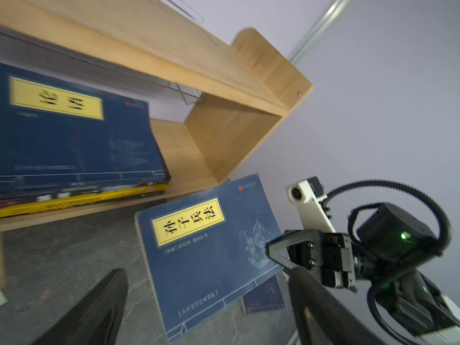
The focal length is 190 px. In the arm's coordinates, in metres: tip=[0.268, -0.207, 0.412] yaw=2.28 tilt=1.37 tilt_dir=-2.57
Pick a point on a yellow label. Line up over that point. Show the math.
Yellow label: pixel (189, 221)
Going straight down, the gripper lands: below the picture
Gap right in the picture ≈ 0.041 m
Gap up in the picture ≈ 0.105 m
Picture right, in the arm's axes = (cos(yaw), sin(yaw)) = (cos(2.28), sin(2.28)) = (-0.651, 0.759)
Picture up, in the arm's axes = (-sin(yaw), cos(yaw)) = (-0.759, -0.651)
Move = gap right × picture right + gap up × picture up = 0.041 × (-0.651, 0.759) + 0.105 × (-0.759, -0.651) = (-0.106, -0.037) m
Goal = tip + move = (0.268, -0.207) + (-0.106, -0.037) = (0.162, -0.244) m
Distance to move = √((-0.106)² + (-0.037)²) = 0.112 m
Lined up before moving (within 0.02 m)? 0.112 ≥ 0.02, so no
